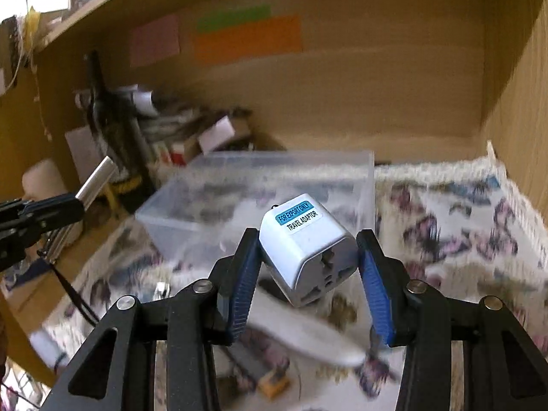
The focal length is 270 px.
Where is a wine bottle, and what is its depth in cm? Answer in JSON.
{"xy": [108, 111], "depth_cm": 32.3}
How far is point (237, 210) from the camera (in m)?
0.37
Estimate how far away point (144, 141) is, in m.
0.39
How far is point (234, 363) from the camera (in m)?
0.17
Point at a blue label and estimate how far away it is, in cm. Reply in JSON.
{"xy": [303, 206], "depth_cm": 10.8}
